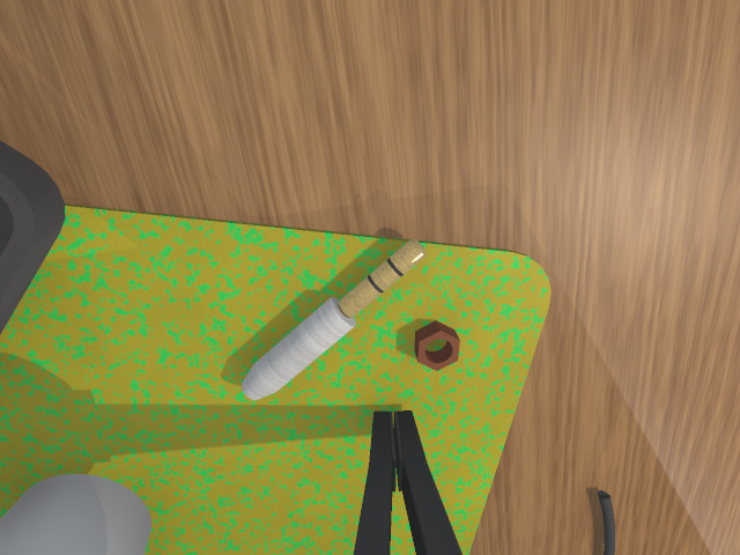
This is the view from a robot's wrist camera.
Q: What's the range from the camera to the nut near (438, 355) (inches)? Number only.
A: 6
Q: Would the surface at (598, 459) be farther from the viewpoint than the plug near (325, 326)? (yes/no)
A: Yes.
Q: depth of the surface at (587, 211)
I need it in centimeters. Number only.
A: 13
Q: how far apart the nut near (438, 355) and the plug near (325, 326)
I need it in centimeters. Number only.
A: 4
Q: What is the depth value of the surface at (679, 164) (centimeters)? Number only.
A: 13
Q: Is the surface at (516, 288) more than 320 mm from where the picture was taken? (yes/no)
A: No.
